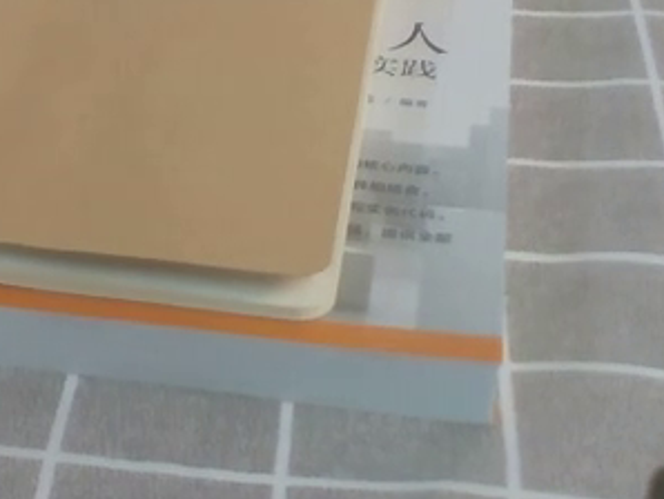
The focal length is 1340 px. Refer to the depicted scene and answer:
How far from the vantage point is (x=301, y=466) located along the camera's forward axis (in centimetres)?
27.9

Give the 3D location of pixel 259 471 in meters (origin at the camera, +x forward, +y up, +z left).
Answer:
(0.277, -0.046, 0.015)

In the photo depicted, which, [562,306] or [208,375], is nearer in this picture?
[208,375]

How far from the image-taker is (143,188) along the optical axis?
0.986 feet

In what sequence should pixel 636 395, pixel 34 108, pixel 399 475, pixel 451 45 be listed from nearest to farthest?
pixel 399 475, pixel 636 395, pixel 34 108, pixel 451 45

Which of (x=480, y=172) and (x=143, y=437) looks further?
(x=480, y=172)

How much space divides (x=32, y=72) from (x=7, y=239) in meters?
0.065

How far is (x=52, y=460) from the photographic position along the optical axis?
10.84 inches

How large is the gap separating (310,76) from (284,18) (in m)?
0.027

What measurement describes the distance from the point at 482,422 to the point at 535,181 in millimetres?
91

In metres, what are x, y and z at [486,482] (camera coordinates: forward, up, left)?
(0.279, -0.048, -0.032)

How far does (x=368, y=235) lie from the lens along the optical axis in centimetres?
31.0

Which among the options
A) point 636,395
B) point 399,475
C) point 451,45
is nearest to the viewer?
point 399,475

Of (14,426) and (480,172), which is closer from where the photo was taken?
(14,426)

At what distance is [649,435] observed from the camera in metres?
0.293

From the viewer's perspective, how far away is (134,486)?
0.892 ft

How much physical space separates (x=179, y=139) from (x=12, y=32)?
66 millimetres

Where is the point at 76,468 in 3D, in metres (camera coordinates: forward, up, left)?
(0.274, -0.045, 0.053)

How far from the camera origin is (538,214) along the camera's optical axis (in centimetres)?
34.9

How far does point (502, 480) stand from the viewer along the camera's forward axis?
0.919 feet

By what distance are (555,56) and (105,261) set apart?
176mm

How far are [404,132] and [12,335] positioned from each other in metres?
0.113

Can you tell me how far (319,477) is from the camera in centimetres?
27.7
